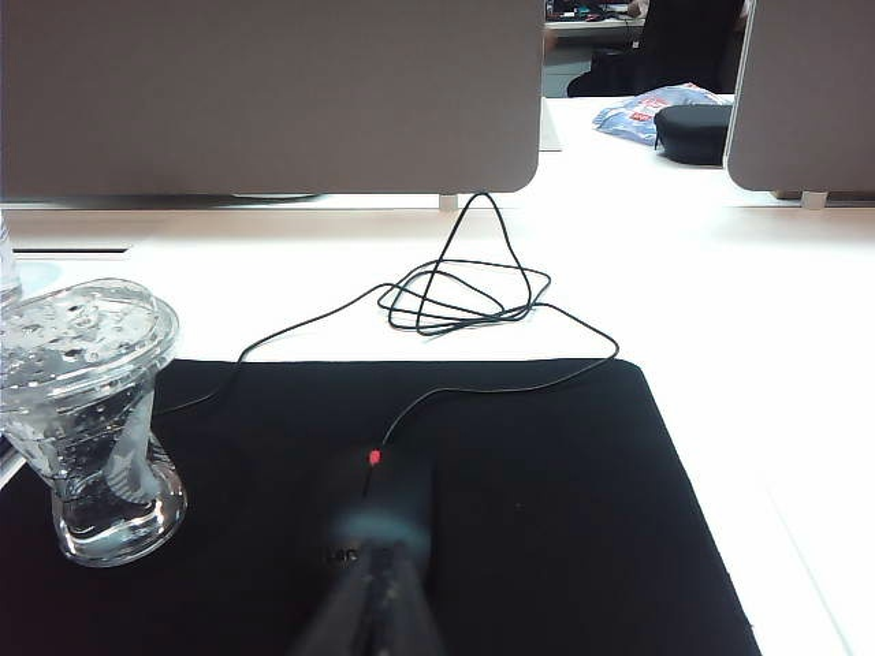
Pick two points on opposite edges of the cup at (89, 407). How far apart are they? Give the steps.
Actual span: about 12.8 cm
Edges: (84, 283), (97, 567)
Apparent span = sqrt((97 - 84)^2 + (567 - 283)^2) = 284 px
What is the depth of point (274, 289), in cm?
54.8
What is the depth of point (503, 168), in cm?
68.4
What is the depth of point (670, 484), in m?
0.318
